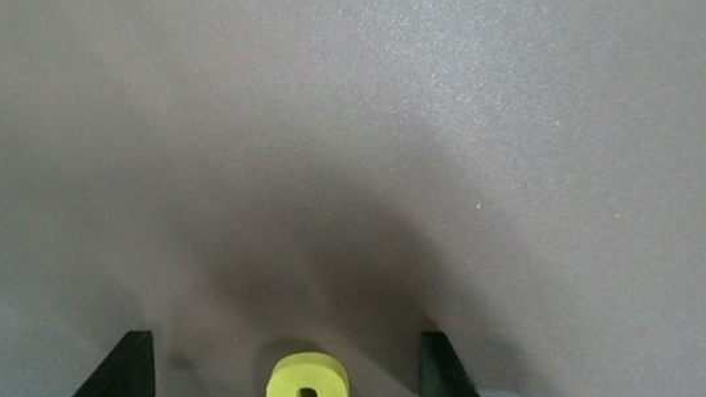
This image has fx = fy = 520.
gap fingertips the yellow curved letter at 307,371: 0.02 m
